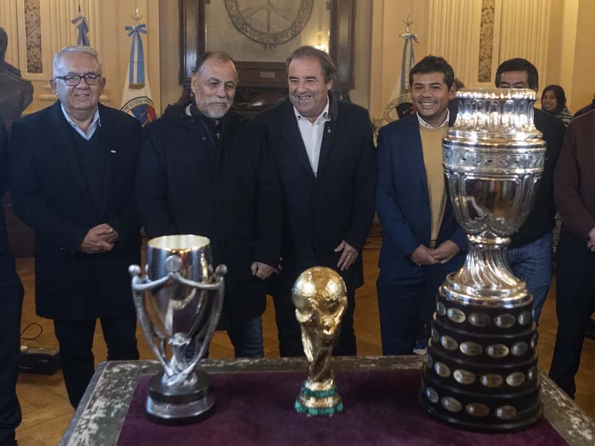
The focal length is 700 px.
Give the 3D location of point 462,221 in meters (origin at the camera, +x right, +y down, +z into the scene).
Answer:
(0.34, 0.00, 1.45)

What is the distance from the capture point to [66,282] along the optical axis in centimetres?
245

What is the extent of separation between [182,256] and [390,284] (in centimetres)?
146

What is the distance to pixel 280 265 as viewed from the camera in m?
2.69

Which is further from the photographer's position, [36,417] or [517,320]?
[36,417]

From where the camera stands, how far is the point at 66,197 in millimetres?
2425

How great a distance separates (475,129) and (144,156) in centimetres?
139

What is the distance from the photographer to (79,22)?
6.04m

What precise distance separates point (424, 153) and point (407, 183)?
0.13 meters

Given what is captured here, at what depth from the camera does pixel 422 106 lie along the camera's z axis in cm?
261

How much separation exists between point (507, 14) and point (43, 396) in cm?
614

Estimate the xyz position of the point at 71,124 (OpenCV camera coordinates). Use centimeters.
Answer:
(-80, -35, 244)

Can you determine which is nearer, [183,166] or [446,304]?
[446,304]

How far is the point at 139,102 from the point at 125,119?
3941mm

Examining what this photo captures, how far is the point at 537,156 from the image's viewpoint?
1370 millimetres

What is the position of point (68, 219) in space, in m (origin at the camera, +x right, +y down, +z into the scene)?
(-0.81, -0.01, 2.44)

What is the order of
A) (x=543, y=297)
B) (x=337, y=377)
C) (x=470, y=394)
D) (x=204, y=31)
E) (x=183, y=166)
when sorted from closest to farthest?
(x=470, y=394)
(x=337, y=377)
(x=183, y=166)
(x=543, y=297)
(x=204, y=31)

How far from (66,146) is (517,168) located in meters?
1.62

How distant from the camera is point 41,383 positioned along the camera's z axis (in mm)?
3183

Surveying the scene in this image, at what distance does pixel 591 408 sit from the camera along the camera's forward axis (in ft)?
9.85

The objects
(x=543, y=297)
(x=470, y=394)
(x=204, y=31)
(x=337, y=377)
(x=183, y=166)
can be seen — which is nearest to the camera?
(x=470, y=394)

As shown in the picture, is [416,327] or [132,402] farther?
[416,327]

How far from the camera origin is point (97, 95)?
2.42m
